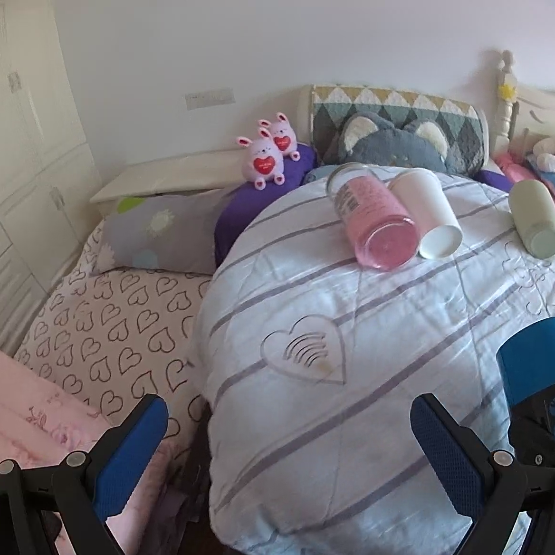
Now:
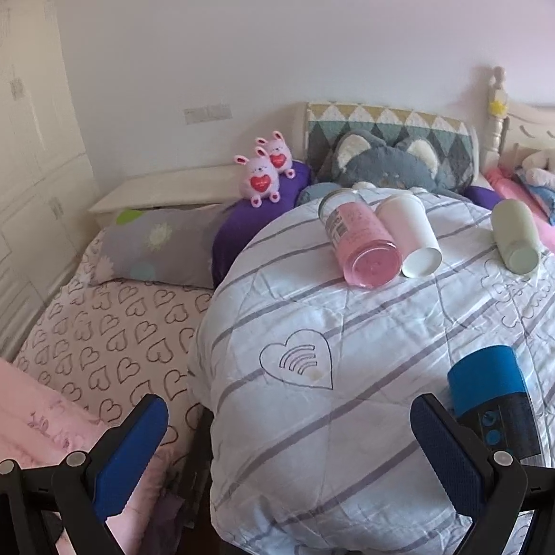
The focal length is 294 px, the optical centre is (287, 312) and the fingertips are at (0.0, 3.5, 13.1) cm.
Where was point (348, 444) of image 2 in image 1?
[362, 447]
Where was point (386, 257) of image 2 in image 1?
[401, 235]
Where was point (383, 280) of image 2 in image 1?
[398, 261]
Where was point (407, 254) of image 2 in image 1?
[424, 233]
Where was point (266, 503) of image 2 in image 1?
[269, 513]
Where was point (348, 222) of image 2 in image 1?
[359, 196]
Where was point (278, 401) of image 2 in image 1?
[282, 397]
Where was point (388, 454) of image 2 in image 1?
[410, 458]
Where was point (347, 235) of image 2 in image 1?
[358, 209]
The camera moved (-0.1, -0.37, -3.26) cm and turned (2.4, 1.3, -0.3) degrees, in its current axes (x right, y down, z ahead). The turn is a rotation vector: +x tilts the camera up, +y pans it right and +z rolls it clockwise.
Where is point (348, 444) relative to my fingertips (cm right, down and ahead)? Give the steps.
Match in image 1: (362, 447)
Lens distortion: large, but it mostly cancels out here
Corrected for the turn = (362, 447) rotated by (-2.4, -1.3, 0.3) degrees = (356, 462)
Shift in y = 462 − 444 = 18 px
Pixels from centre = 462 − 312 = 150 px
Depth = (focal length × move down − pixels from centre × move ahead) / shift = (294 × (-0.37) − 150 × (-3.26)) / 18 = (-108.78 − (-489)) / 18 = 380.22 / 18 = 21.1 cm
Right of the camera ≈ 4.8 cm
Down from the camera ≈ 10.5 cm
From the fingertips = (right, down, depth) − fingertips = (4.8, 10.5, 21.1) − (0.0, 3.5, 13.1) = (4.8, 7.0, 8.0) cm
Between the fingers? no
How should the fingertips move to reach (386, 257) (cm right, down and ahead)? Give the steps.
Match in image 1: (401, 235)
Lens distortion: small
Corrected for the turn = (401, 235) rotated by (-2.4, -1.3, 0.3) degrees = (393, 249)
Shift in y = 249 − 257 = -8 px, too small to triangulate
Depth by eye ≈ 29.1 cm
Right of the camera ≈ 10.3 cm
Down from the camera ≈ -5.7 cm
From the fingertips = (right, down, depth) − fingertips = (10.3, -5.7, 29.1) − (0.0, 3.5, 13.1) = (10.3, -9.2, 16.0) cm
Between the fingers? no
